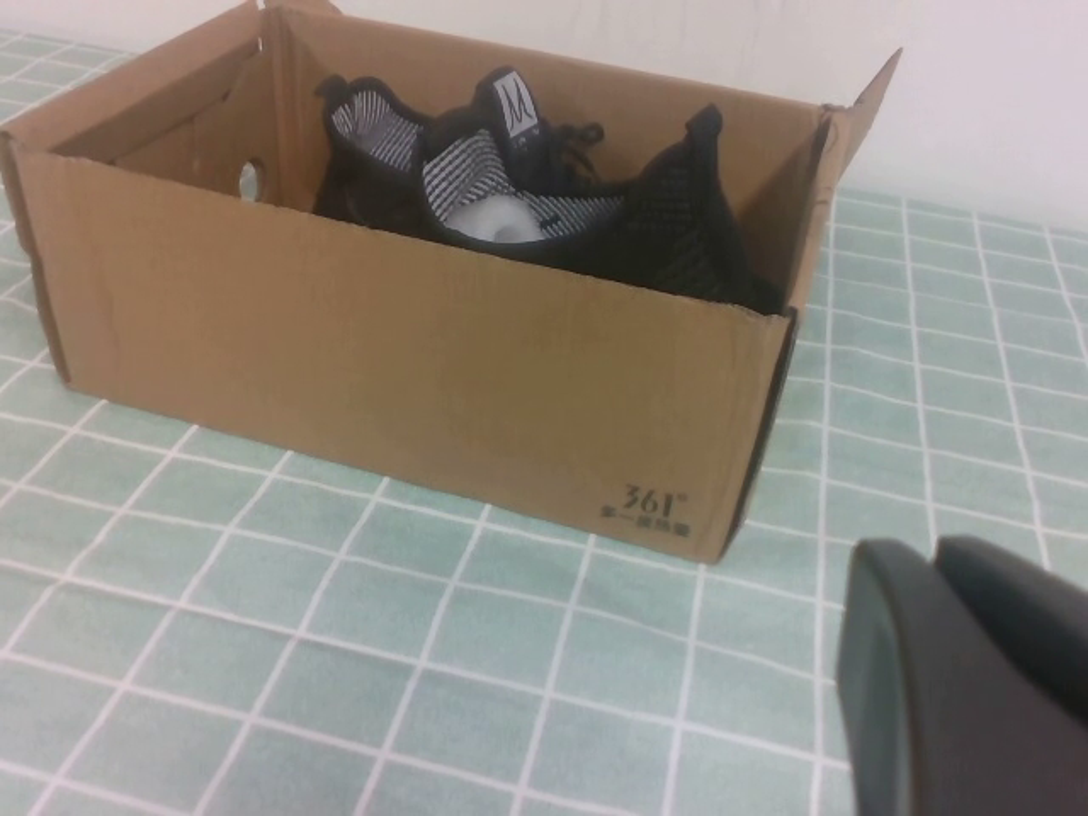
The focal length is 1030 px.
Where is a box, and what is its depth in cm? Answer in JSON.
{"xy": [393, 364], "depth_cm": 41.2}
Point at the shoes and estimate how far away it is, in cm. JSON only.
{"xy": [561, 213], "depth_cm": 48.5}
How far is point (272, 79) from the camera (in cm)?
55.2
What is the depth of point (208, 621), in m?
0.37
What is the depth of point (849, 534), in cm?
43.2
